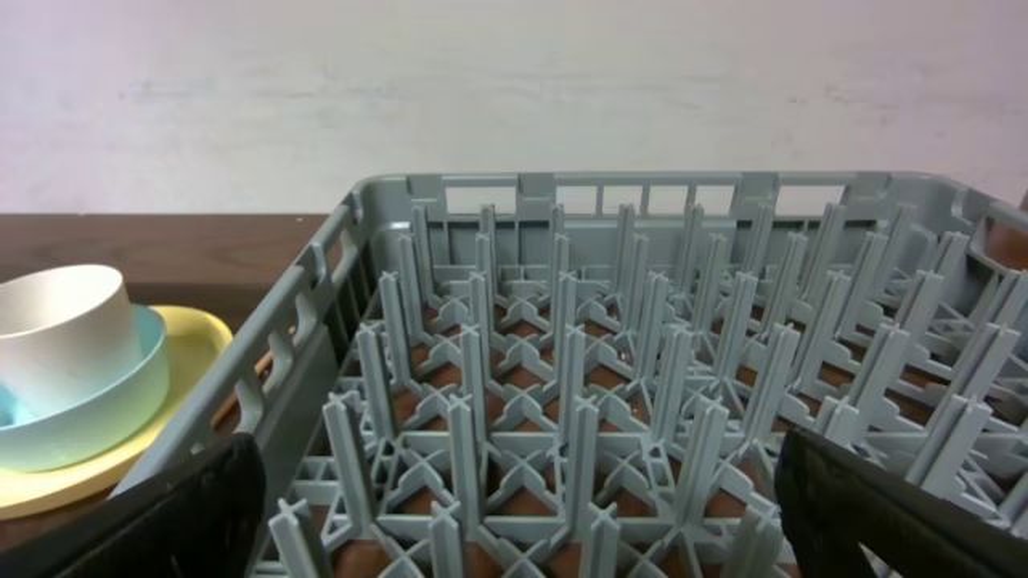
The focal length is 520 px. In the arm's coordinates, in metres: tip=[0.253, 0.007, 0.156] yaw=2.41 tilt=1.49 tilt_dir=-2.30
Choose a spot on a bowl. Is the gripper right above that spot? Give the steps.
Bowl: at (48, 442)
Where the gripper would land: below the image
Offset right in the image ≈ -0.254 m
Offset up in the image ≈ 0.135 m
Image right, in the arm's axes = (cos(yaw), sin(yaw)) = (cos(2.41), sin(2.41)) = (-0.744, 0.668)
Image up, in the arm's axes = (-sin(yaw), cos(yaw)) = (-0.668, -0.744)
Move = offset right × image right + offset up × image up = -0.254 × (-0.744, 0.668) + 0.135 × (-0.668, -0.744) = (0.099, -0.270) m
New position = tip + move = (0.253, 0.007) + (0.099, -0.270) = (0.352, -0.263) m
Length of the move = √(0.099² + (-0.270)²) = 0.288 m
Lined up (within 0.02 m)? 0.288 ≥ 0.02, so no
